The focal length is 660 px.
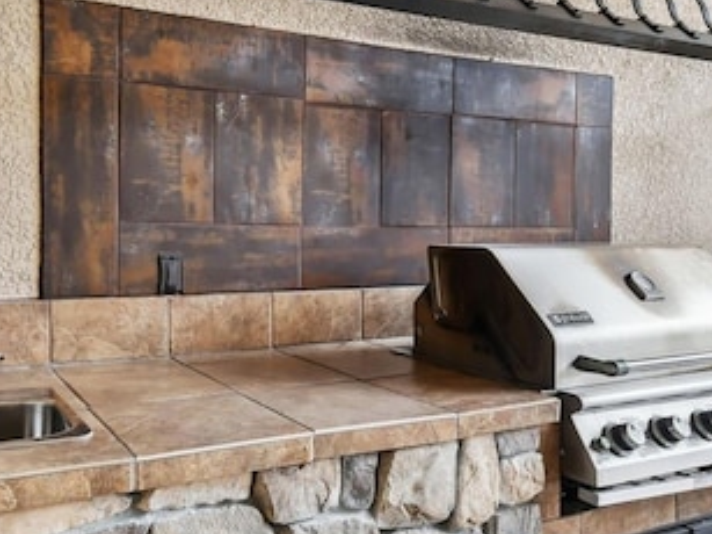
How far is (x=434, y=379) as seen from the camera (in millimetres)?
1733

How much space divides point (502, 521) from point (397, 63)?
1410mm

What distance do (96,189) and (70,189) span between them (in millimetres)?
69

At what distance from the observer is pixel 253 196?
1950 millimetres

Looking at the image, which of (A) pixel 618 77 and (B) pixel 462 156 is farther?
(A) pixel 618 77

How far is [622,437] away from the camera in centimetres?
165

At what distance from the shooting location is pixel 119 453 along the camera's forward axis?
3.35 feet

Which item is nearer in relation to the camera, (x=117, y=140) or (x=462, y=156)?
(x=117, y=140)

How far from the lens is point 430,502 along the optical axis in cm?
139

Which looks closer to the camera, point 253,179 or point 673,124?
point 253,179

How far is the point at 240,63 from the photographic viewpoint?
190cm

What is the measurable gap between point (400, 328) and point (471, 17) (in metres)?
1.08

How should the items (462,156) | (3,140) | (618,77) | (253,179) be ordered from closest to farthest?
(3,140) < (253,179) < (462,156) < (618,77)

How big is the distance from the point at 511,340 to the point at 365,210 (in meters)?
0.68

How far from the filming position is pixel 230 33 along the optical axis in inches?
74.0

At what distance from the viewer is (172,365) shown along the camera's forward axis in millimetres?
1705

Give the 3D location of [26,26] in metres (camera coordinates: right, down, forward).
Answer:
(-0.85, -0.62, 1.55)

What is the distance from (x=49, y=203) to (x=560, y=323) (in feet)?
4.25

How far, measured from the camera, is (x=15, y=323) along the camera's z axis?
1548 millimetres

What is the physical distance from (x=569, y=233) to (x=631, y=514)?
1172 mm

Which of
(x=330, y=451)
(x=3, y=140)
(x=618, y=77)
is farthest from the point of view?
(x=618, y=77)

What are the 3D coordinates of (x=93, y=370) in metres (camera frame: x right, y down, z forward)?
(-0.67, 0.27, 1.60)

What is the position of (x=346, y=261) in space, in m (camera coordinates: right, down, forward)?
(-0.05, -0.02, 2.15)
